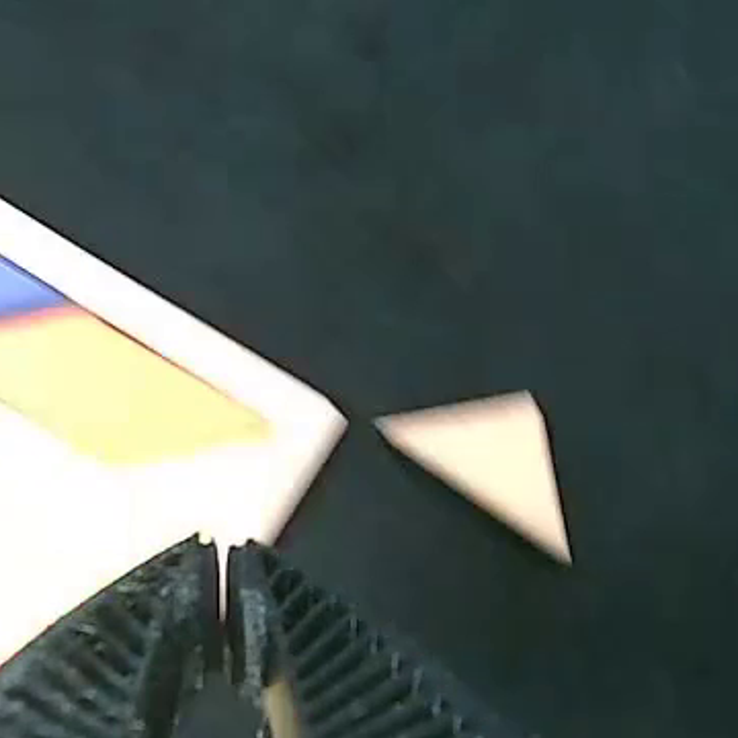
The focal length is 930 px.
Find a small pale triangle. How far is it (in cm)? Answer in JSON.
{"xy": [488, 462], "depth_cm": 20.6}
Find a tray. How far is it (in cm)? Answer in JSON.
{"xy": [78, 271], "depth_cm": 19.9}
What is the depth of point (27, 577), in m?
0.195
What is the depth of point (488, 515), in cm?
20.9
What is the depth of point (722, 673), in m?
0.211
